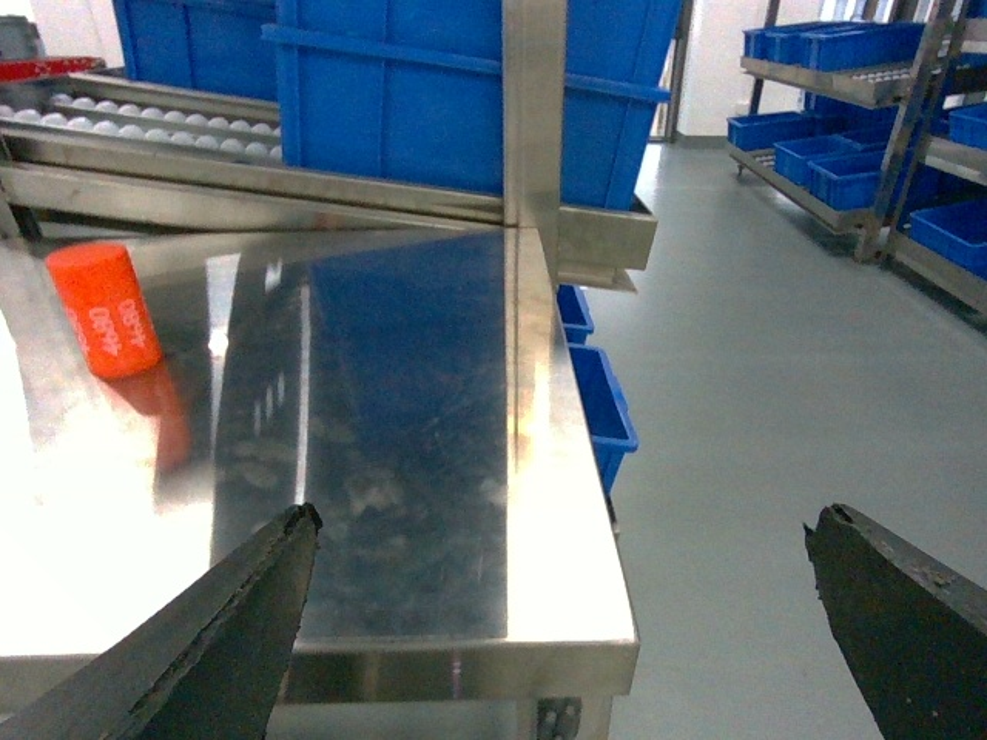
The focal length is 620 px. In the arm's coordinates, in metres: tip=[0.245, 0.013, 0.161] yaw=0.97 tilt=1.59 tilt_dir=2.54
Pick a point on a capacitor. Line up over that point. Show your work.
Capacitor: pixel (107, 309)
Spot straight below the gripper: below the image
Offset right in the image ≈ -0.277 m
Offset up in the image ≈ 0.302 m
Image right, in the arm's axes = (cos(yaw), sin(yaw)) = (cos(0.97), sin(0.97)) = (0.565, 0.825)
Image up, in the arm's axes = (-sin(yaw), cos(yaw)) = (-0.825, 0.565)
Move = offset right · image right + offset up · image up = -0.277 · (0.565, 0.825) + 0.302 · (-0.825, 0.565) = (-0.406, -0.058) m
Target = tip + move = (0.245, 0.013) + (-0.406, -0.058) = (-0.161, -0.045) m
Distance to move = √((-0.406)² + (-0.058)²) = 0.410 m
Lined up to begin with (within 0.02 m)? 0.410 ≥ 0.02, so no
